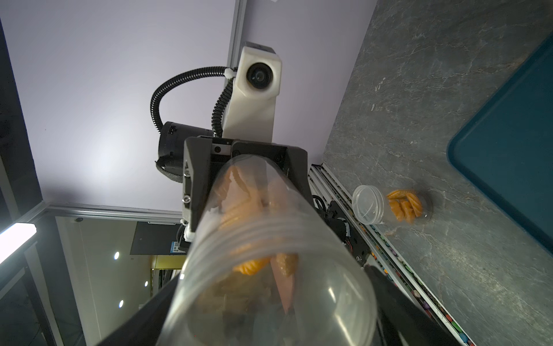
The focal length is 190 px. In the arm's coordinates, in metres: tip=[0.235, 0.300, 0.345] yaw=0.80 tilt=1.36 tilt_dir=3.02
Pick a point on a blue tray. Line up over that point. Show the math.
Blue tray: at (500, 150)
Spot straight below the gripper: right of the image
Gap right in the image ~ -0.019 m
Gap up in the image ~ 0.142 m
Image right, in the arm's axes = (cos(yaw), sin(yaw)) = (cos(0.80), sin(0.80)) = (0.697, 0.717)
Image up, in the arm's axes = (-sin(yaw), cos(yaw)) = (-0.717, 0.697)
Move = gap right * image right + gap up * image up = -0.019 * (0.697, 0.717) + 0.142 * (-0.717, 0.697) = (-0.115, 0.085) m
New position = tip + move = (0.235, 0.300) + (-0.115, 0.085) = (0.120, 0.385) m
Length of the move = sqrt((-0.115)**2 + 0.085**2) = 0.143 m
Already lined up (within 0.02 m)? 0.143 >= 0.02, so no
